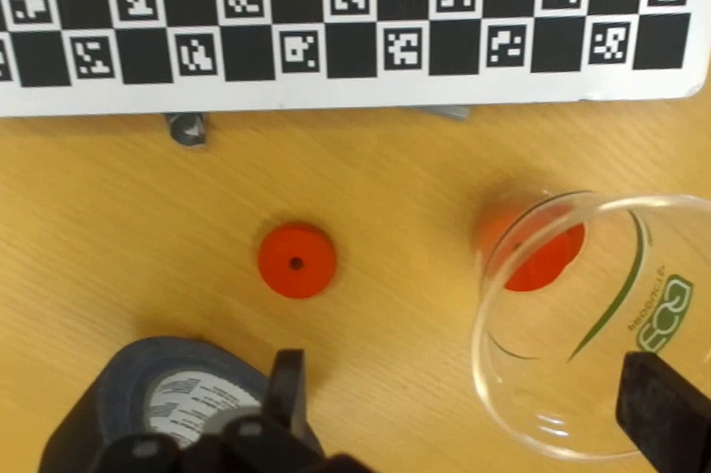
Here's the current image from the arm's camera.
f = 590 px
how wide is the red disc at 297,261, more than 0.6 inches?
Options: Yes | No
Yes
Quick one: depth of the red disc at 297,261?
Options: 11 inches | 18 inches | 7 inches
11 inches
